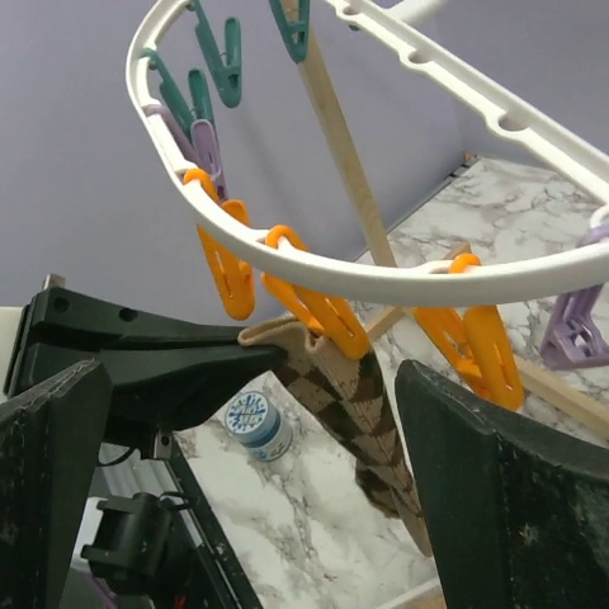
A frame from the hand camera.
Which of the teal clip seen at (294, 31) or the orange clip seen at (329, 316) could a straight wire from the camera reach only using the longer length?
1. the teal clip 2. the orange clip
Answer:
1
Suppose the image is rotated 180 degrees. Which of the teal clip seen at (294, 31) or the orange clip seen at (329, 316) would end up nearer the bottom edge?
1. the teal clip 2. the orange clip
Answer:
1
A robot ignoring depth compares the image sizes of the teal clip seen at (294, 31) and the orange clip seen at (329, 316). Would it underestimate or overestimate the true size of the orange clip seen at (329, 316) relative to the teal clip seen at (294, 31)?
1. overestimate 2. underestimate
Answer:
1
